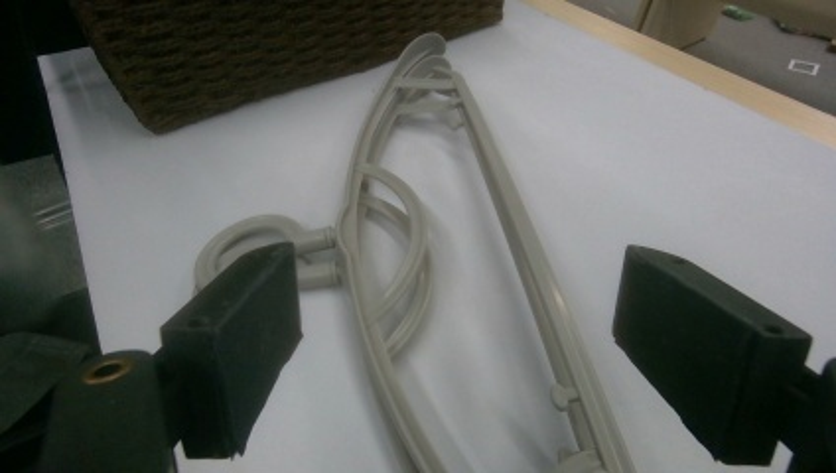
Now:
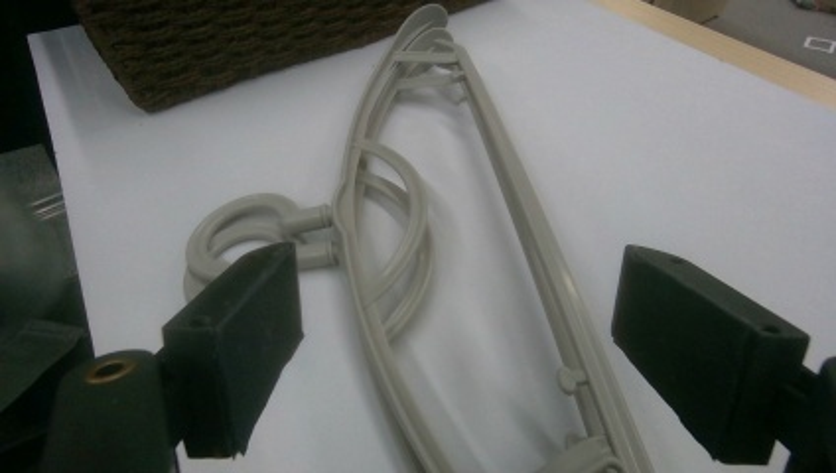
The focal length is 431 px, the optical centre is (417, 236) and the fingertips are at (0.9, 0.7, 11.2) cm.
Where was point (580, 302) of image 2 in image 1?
[571, 321]
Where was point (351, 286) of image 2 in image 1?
[355, 305]
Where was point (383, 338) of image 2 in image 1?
[385, 355]
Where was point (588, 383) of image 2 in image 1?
[579, 400]
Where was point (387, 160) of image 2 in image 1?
[388, 183]
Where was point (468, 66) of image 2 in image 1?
[465, 92]
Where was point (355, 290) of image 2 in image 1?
[358, 309]
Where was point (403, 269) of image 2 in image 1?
[404, 289]
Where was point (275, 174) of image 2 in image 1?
[280, 196]
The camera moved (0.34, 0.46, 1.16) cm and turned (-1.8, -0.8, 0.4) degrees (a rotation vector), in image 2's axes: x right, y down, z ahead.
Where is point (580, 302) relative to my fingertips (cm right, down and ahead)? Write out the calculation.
Same point in image 1: (571, 321)
Lens distortion: small
With the camera's turn undone = (571, 321) rotated by (1.8, 0.8, -0.4) degrees = (577, 306)
Shift in y = 306 − 302 = 4 px, too small to triangulate
Depth ≈ 18.7 cm
Right of the camera = (x − centre x) × depth ÷ focal length = (580 − 417) × 18.7 ÷ 431 = 7.1 cm
Down from the camera = (y − centre y) × depth ÷ focal length = (302 − 236) × 18.7 ÷ 431 = 2.9 cm
From the fingertips = (right, down, depth) − fingertips = (7.1, 2.9, 18.7) − (0.9, 0.7, 11.2) = (6.2, 2.2, 7.5) cm
Between the fingers? no
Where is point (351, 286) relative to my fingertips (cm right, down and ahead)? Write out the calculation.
Same point in image 1: (355, 305)
Lens distortion: small, but the point shifts too little to triangulate reliably
Depth ≈ 21.6 cm
Right of the camera = (x − centre x) × depth ÷ focal length = (351 − 417) × 21.6 ÷ 431 = -3.3 cm
Down from the camera = (y − centre y) × depth ÷ focal length = (286 − 236) × 21.6 ÷ 431 = 2.5 cm
From the fingertips = (right, down, depth) − fingertips = (-3.3, 2.5, 21.6) − (0.9, 0.7, 11.2) = (-4.2, 1.8, 10.4) cm
Between the fingers? no
